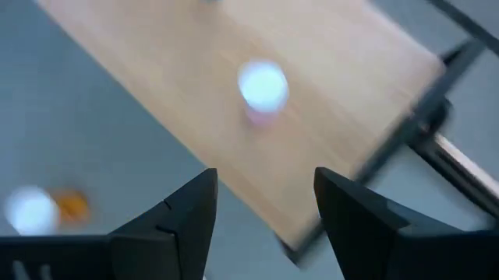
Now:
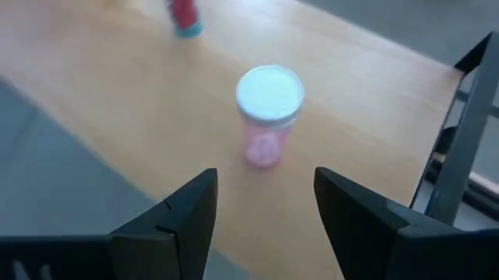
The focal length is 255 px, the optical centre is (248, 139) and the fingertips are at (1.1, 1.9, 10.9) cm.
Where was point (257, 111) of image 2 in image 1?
[250, 98]
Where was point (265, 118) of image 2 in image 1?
[256, 103]
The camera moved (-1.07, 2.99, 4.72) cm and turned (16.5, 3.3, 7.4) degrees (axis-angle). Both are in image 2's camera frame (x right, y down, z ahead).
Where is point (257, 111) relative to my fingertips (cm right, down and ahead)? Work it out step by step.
Match in image 1: (250, 98)
Lens distortion: small
Corrected for the turn = (250, 98) rotated by (-16.5, -3.3, -7.4) degrees = (235, 173)
Disparity in y = 173 - 111 = 62 px
Pixels from centre = 173 - 139 = 34 px
Depth = (focal length * move down - pixels from centre * move ahead) / disparity = (255 * 2.99 - 34 * 4.72) / 62 = (762.45 - 160.48) / 62 = 601.97 / 62 = 9.7 cm
Right of the camera = (x - centre x) * depth / focal length = (257 - 248) * 9.7 / 255 = 0.3 cm
Down from the camera = (y - centre y) * depth / focal length = (111 - 139) * 9.7 / 255 = -1.1 cm
Offset = (right, down, depth) - fingertips = (0.3, -1.1, 9.7) - (1.1, 1.9, 10.9) = (-0.8, -3.0, -1.2) cm
Between the fingers? no
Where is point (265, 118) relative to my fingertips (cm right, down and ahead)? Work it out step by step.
Match in image 1: (256, 103)
Lens distortion: small
Corrected for the turn = (256, 103) rotated by (-16.5, -3.3, -7.4) degrees = (241, 177)
Disparity in y = 177 - 118 = 59 px
Pixels from centre = 177 - 139 = 38 px
Depth = (focal length * move down - pixels from centre * move ahead) / disparity = (255 * 2.99 - 38 * 4.72) / 59 = (762.45 - 179.36) / 59 = 583.09 / 59 = 9.9 cm
Right of the camera = (x - centre x) * depth / focal length = (265 - 248) * 9.9 / 255 = 0.7 cm
Down from the camera = (y - centre y) * depth / focal length = (118 - 139) * 9.9 / 255 = -0.8 cm
Offset = (right, down, depth) - fingertips = (0.7, -0.8, 9.9) - (1.1, 1.9, 10.9) = (-0.4, -2.7, -1.0) cm
Between the fingers? no
